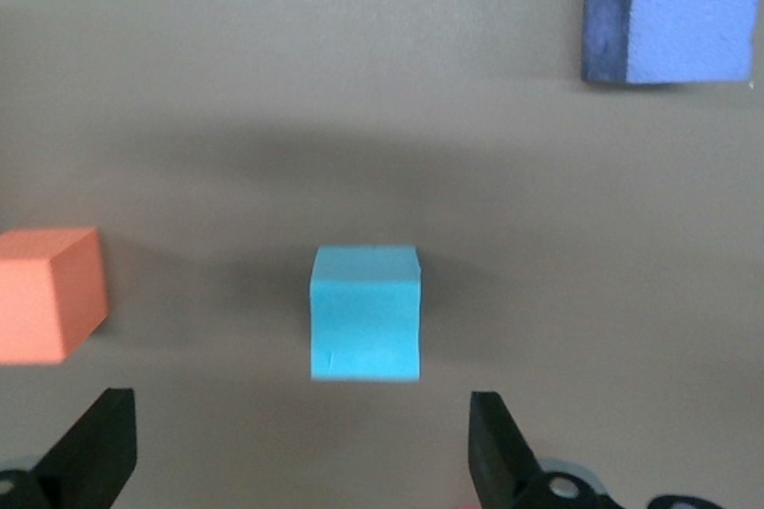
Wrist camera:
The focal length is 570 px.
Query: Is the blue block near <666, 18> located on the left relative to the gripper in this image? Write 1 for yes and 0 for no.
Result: 0
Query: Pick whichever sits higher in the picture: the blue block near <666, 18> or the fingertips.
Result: the blue block near <666, 18>
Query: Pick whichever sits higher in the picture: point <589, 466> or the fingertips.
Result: the fingertips
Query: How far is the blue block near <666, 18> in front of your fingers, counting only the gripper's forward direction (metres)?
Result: 0.117
